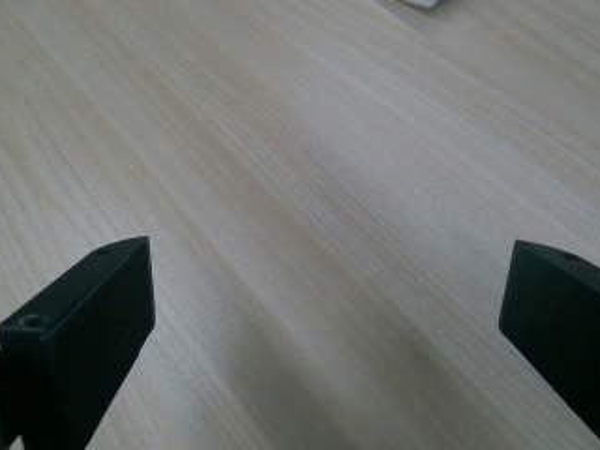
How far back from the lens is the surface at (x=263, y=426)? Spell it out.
Twelve centimetres

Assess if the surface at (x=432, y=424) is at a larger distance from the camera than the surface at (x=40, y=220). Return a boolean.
False

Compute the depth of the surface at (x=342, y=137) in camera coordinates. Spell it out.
Sixteen centimetres

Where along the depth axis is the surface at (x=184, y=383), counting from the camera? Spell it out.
Thirteen centimetres

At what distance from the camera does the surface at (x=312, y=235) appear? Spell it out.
Fourteen centimetres

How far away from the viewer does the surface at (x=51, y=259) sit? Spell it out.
Fifteen centimetres

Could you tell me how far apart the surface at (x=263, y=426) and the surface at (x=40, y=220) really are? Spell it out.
Eleven centimetres

